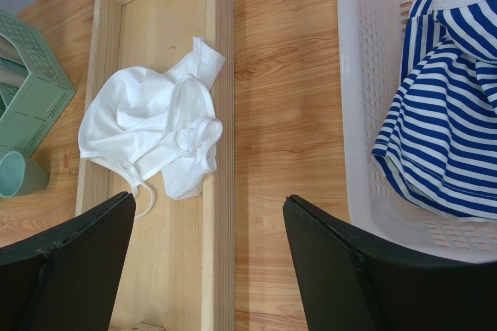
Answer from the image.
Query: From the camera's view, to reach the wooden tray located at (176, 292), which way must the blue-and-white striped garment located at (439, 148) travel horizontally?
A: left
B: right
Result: A
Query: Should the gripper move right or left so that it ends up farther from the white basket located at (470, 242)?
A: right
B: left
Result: B
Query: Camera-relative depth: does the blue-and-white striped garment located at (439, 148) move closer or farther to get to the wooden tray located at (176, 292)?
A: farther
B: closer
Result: A
